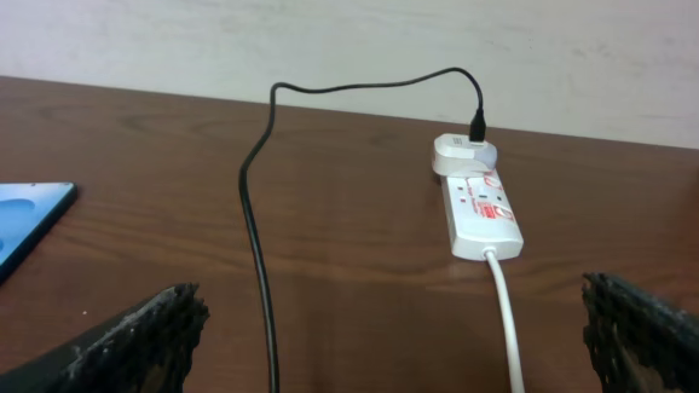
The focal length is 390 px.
Input: Please say distance from gripper finger tip until the phone. Report lengths in inches.
Output: 15.8
